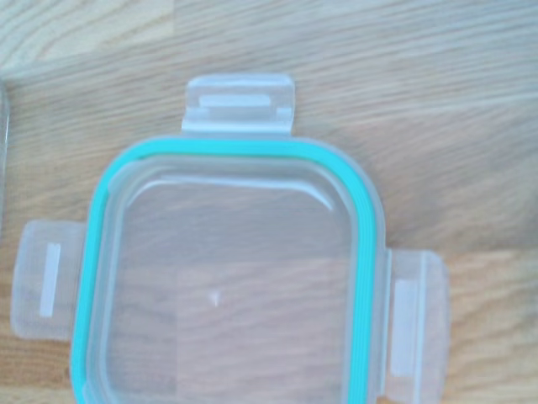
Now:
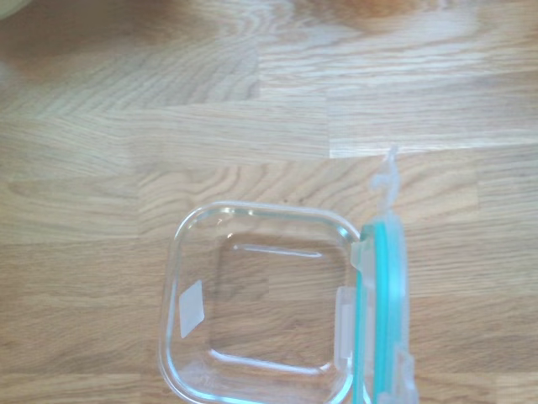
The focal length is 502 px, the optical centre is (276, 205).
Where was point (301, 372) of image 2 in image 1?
out of view
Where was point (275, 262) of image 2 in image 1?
out of view
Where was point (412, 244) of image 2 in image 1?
[86, 81]
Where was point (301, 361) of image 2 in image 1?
out of view
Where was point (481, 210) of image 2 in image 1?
[176, 21]
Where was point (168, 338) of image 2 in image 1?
out of view
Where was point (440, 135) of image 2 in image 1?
out of view
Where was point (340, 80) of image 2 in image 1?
out of view
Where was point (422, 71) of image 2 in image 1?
out of view
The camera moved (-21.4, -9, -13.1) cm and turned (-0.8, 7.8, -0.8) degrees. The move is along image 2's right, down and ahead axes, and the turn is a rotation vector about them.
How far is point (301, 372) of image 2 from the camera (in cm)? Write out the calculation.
Match in image 1: out of view, so can't triangulate
Depth by eye ≈ 35.6 cm
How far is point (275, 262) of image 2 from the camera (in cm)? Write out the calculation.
Match in image 1: out of view, so can't triangulate
Depth by eye ≈ 36.8 cm
